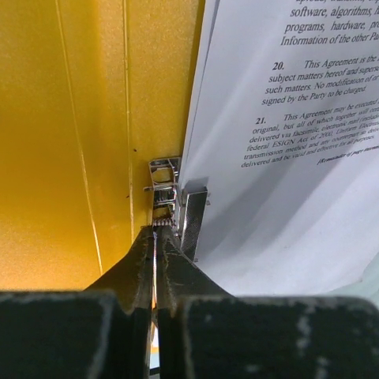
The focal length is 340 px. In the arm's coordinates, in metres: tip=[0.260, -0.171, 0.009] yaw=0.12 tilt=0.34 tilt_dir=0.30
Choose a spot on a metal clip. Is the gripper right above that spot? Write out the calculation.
Metal clip: at (173, 192)
Where the gripper would land: (151, 223)
Error right in the picture ≈ 0.010 m
Error up in the picture ≈ 0.018 m
Picture right, in the arm's axes = (cos(yaw), sin(yaw)) = (cos(0.12), sin(0.12)) = (0.993, 0.120)
Picture up, in the arm's axes = (-sin(yaw), cos(yaw)) = (-0.120, 0.993)
Move = error right × picture right + error up × picture up = 0.010 × (0.993, 0.120) + 0.018 × (-0.120, 0.993) = (0.008, 0.019) m
Goal = tip + move = (0.260, -0.171) + (0.008, 0.019) = (0.268, -0.152) m
Length of the move = √(0.008² + 0.019²) = 0.021 m
Lined up (within 0.02 m)? 0.021 ≥ 0.02, so no
